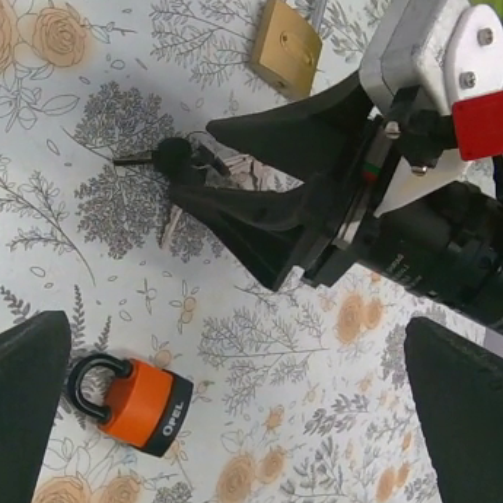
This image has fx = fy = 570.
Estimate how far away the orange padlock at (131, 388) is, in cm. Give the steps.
Physical size ≈ 3.9 cm
Edges: (109, 433), (143, 364)
Size in pixels = √((143 - 109)² + (433 - 364)²) = 77 px
Depth = focal length × physical size / size in pixels = 570 × 3.9 / 77 = 28.9 cm
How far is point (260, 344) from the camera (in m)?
0.408
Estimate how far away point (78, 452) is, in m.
0.302
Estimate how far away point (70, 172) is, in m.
0.278
